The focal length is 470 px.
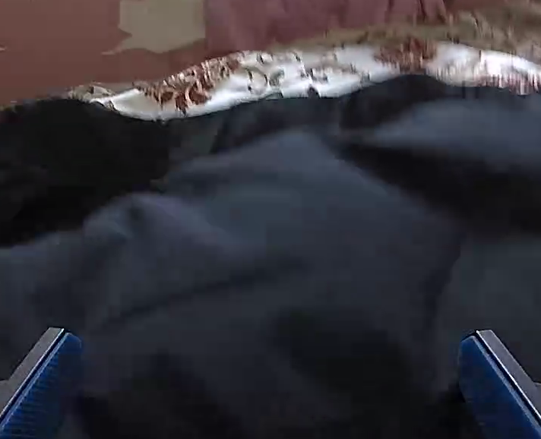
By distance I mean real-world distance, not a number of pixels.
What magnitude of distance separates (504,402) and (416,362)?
0.040m

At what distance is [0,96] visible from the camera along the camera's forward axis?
1.050 m

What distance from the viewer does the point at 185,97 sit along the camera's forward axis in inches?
32.29

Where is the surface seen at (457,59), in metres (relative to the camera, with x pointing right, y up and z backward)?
(0.339, 0.288, -0.769)

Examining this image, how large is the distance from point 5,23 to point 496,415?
4.102ft

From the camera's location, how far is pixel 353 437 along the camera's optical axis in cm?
11.2

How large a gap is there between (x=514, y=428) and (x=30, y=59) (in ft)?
4.057

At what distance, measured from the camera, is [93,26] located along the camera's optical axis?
1.030m

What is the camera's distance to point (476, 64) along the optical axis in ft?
2.374

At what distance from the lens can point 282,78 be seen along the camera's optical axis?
0.820 metres

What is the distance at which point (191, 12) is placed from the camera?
106.6 centimetres

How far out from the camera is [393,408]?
0.382 ft

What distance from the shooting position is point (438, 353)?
0.126 m

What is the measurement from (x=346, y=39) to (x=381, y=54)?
0.168m

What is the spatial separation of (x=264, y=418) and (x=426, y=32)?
103.8 centimetres

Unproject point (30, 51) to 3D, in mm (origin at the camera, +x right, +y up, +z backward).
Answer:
(-608, 418, -1017)

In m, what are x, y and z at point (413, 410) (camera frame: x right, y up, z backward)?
(0.038, -0.052, -0.115)
